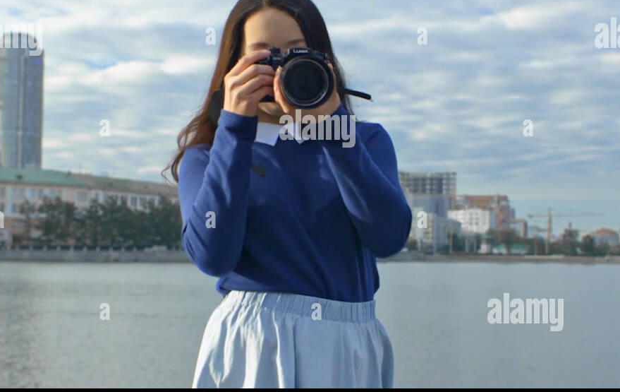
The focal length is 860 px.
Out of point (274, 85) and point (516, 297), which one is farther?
point (516, 297)

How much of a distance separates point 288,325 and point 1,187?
256ft

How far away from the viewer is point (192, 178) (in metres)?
1.57

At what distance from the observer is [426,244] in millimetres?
79087

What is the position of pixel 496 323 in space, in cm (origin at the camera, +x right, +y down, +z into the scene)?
(545, 373, 2515)

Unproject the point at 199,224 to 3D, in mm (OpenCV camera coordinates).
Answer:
(-185, 47, 1434)

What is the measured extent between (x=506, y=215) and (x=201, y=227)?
75.9m

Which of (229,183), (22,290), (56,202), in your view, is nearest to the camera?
(229,183)

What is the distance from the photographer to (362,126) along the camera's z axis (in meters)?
1.60

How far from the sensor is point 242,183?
1408 millimetres

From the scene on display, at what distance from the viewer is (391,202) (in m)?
1.43

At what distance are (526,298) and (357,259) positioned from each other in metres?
33.9

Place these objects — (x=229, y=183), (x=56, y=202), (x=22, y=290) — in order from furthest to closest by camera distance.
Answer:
1. (x=56, y=202)
2. (x=22, y=290)
3. (x=229, y=183)

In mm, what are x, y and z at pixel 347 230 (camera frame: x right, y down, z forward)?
(64, 59, 1477)

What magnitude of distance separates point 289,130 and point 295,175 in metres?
0.09

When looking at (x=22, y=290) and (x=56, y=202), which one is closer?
(x=22, y=290)

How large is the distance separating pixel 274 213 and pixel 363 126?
274mm

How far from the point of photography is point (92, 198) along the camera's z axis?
77620mm

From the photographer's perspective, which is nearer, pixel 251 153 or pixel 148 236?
pixel 251 153

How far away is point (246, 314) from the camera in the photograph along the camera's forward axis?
1.42 m

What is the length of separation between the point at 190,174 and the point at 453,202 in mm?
66404

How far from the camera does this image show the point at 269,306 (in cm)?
142

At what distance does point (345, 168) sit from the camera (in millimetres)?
1400
